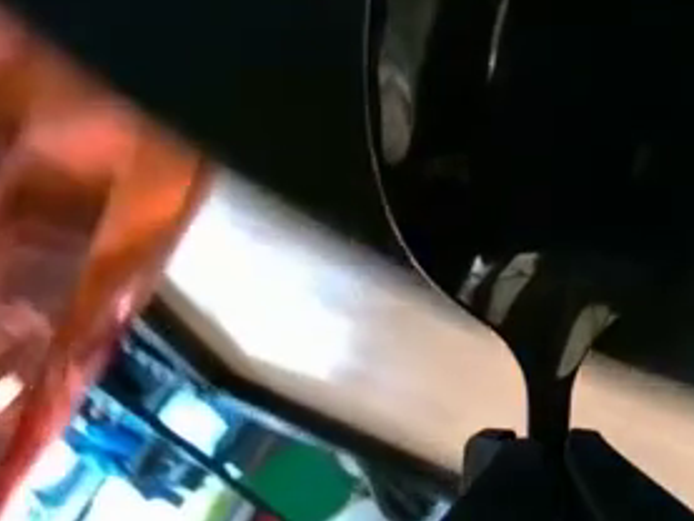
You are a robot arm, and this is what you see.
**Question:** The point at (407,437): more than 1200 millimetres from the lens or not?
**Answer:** No.

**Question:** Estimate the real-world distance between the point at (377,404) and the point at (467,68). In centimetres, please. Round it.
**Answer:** 34 centimetres.

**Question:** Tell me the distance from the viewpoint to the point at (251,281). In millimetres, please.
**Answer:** 412 millimetres.

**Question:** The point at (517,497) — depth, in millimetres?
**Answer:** 78 millimetres.

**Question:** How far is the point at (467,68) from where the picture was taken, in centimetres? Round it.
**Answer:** 15 centimetres.

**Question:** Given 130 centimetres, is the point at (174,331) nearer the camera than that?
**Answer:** Yes.

